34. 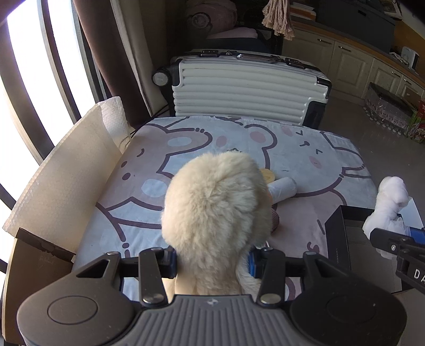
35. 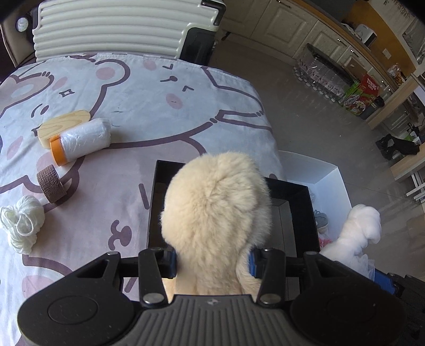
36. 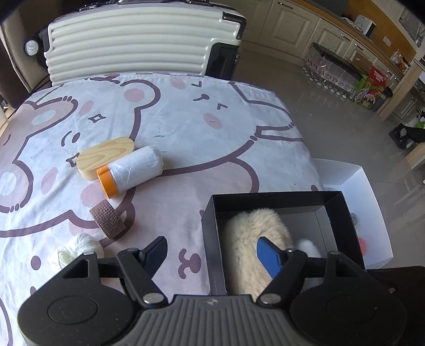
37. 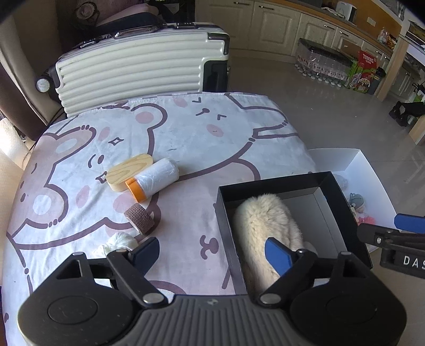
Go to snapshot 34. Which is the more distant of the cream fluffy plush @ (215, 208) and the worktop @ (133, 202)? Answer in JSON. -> {"estimate": "worktop"}
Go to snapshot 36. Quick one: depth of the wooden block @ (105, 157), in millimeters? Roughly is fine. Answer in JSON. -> {"estimate_mm": 250}
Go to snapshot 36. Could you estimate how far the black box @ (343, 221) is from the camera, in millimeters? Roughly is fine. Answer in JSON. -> {"estimate_mm": 243}
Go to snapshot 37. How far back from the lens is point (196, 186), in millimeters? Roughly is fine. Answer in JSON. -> {"estimate_mm": 343}
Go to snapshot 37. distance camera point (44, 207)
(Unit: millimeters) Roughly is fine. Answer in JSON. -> {"estimate_mm": 301}
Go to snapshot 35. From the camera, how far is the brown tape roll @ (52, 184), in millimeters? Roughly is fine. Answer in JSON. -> {"estimate_mm": 172}
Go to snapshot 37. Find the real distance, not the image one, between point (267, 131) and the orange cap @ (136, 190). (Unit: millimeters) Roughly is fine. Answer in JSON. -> {"estimate_mm": 318}
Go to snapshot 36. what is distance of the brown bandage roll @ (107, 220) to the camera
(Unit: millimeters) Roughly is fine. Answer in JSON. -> {"estimate_mm": 193}
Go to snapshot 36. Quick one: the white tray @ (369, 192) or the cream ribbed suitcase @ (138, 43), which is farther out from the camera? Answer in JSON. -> {"estimate": "white tray"}
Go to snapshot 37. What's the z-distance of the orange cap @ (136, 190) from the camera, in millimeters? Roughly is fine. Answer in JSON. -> {"estimate_mm": 289}
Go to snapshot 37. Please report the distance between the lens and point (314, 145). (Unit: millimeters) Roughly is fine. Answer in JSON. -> {"estimate_mm": 685}
